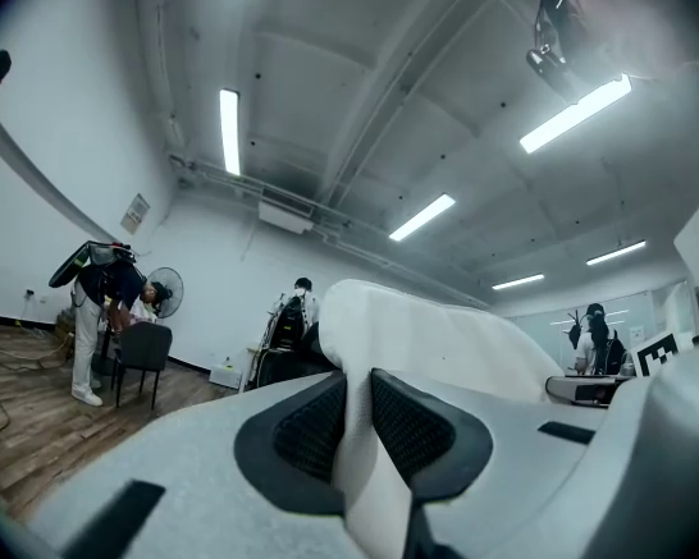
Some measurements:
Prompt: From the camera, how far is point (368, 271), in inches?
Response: About 157.6 inches.

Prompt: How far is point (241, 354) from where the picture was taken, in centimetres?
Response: Its depth is about 281.8 centimetres.

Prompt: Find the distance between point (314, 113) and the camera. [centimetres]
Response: 189.0 centimetres, roughly.

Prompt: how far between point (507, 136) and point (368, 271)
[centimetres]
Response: Straight line: 325.7 centimetres.

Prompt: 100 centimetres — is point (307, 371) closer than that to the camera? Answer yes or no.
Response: Yes.

